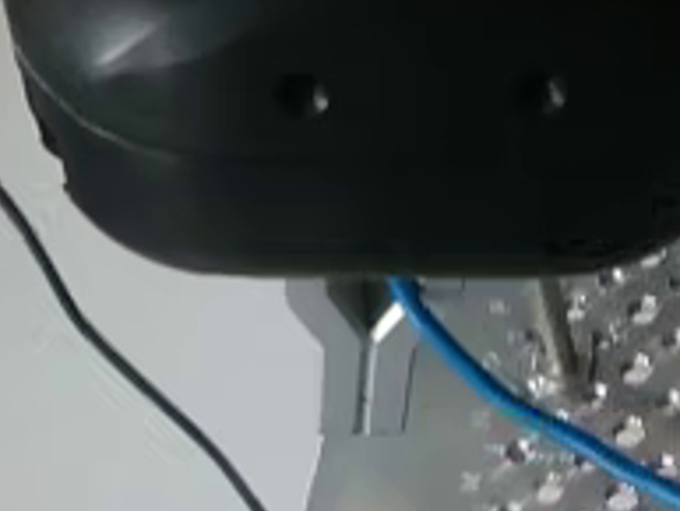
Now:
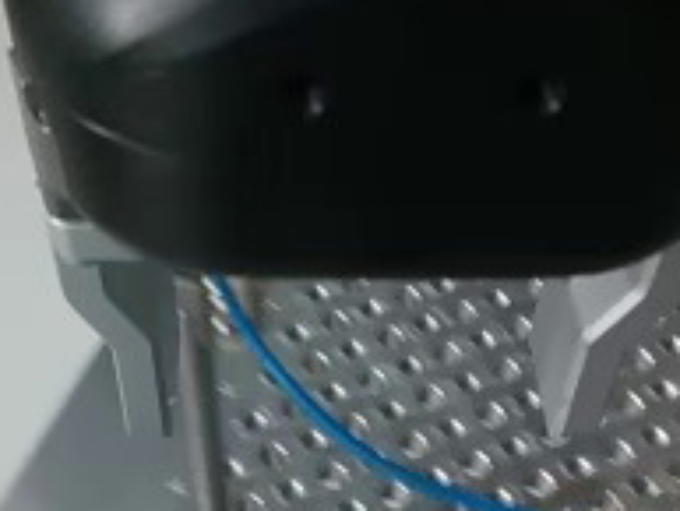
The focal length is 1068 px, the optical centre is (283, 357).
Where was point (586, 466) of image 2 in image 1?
out of view
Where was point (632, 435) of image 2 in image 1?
out of view
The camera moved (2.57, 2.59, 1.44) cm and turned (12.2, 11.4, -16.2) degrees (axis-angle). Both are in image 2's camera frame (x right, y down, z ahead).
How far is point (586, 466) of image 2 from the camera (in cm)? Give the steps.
In image 1: out of view, so can't triangulate
Estimated depth ≈ 33.3 cm
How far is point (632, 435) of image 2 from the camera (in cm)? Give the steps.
In image 1: out of view, so can't triangulate
Estimated depth ≈ 33.9 cm
